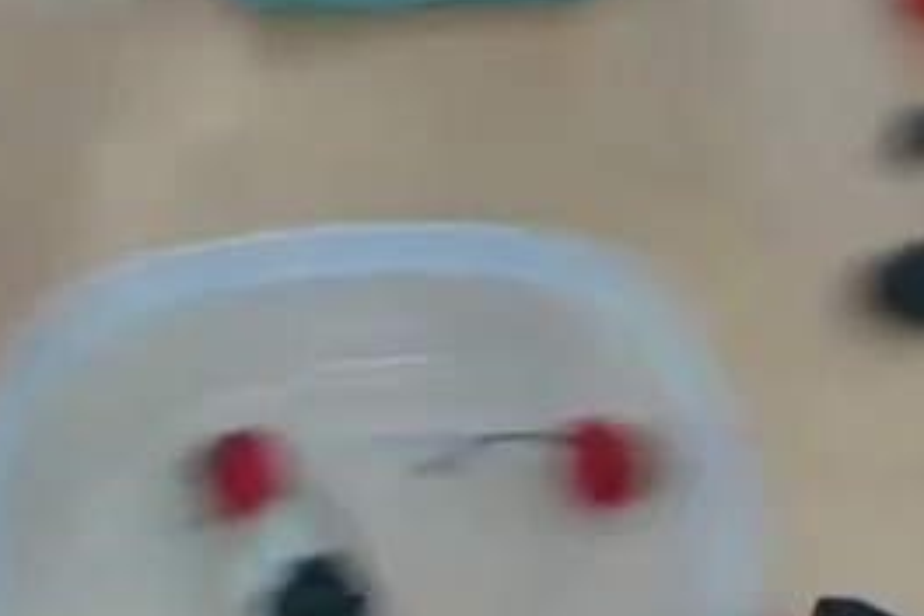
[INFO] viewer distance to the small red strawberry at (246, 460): 10.4 inches
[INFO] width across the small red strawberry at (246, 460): 0.8 inches
